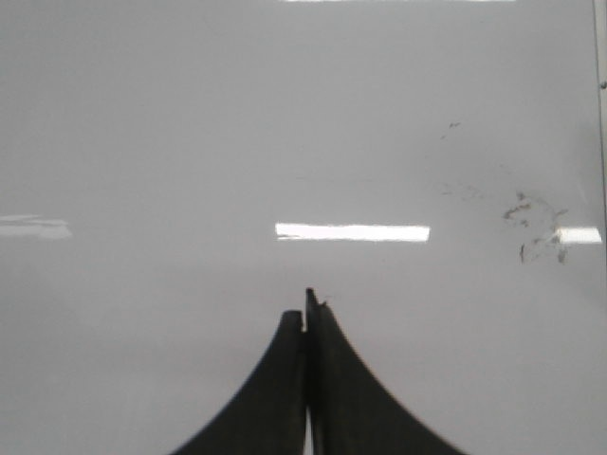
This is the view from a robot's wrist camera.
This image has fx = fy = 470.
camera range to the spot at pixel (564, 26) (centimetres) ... 40.6
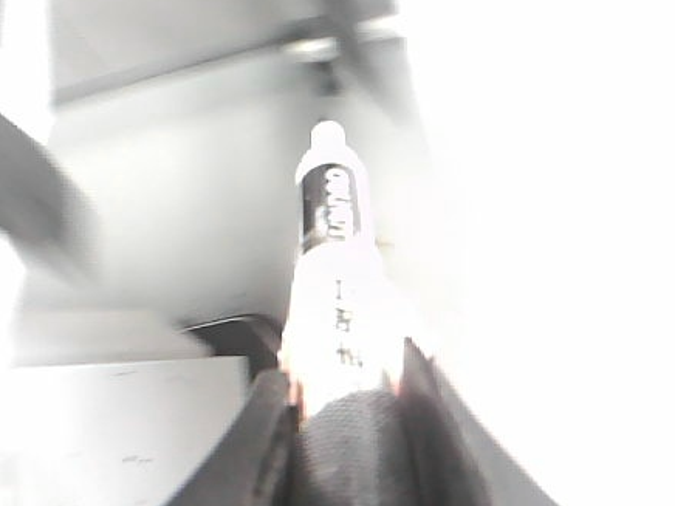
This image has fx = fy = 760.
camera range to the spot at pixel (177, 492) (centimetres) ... 8.0
